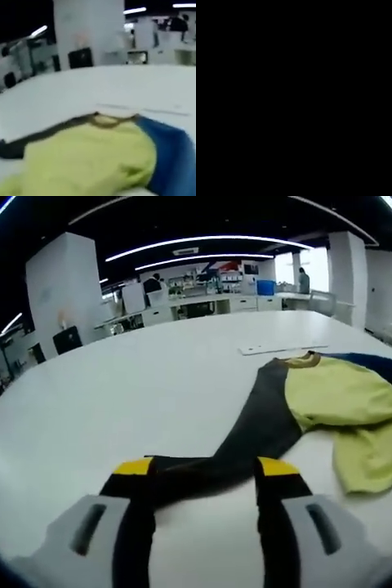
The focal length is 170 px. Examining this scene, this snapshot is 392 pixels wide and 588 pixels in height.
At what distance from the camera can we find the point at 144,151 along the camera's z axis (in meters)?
0.262

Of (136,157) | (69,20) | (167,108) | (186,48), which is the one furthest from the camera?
(69,20)

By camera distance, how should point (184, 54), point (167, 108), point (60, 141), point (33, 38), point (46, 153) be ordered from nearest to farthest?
point (46, 153) → point (60, 141) → point (167, 108) → point (184, 54) → point (33, 38)

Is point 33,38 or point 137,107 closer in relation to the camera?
point 137,107

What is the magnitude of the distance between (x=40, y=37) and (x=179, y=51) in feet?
15.031

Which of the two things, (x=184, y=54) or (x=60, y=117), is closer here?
(x=60, y=117)

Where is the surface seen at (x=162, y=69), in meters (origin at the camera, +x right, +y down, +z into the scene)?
(0.338, -0.163, 0.881)

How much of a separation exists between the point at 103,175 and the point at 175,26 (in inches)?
177.52

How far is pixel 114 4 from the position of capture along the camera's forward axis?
10.074 feet

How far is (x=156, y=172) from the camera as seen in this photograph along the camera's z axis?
208 mm

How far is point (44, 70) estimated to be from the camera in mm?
5502

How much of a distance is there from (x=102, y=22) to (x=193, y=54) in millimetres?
1713

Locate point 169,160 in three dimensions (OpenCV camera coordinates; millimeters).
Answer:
(99, 89, 217)

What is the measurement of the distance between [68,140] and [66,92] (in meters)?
0.457

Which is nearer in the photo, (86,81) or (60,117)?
(60,117)

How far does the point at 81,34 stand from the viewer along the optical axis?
292.8 cm

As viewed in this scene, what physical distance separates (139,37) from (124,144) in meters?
2.390

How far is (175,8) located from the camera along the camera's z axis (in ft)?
18.136

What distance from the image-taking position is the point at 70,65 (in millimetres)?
3015

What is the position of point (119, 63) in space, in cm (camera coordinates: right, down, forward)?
(36.2, -63.8, 316.5)

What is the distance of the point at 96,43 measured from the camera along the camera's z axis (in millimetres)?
2894

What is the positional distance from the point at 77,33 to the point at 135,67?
226.6cm

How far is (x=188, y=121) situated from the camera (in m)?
0.335
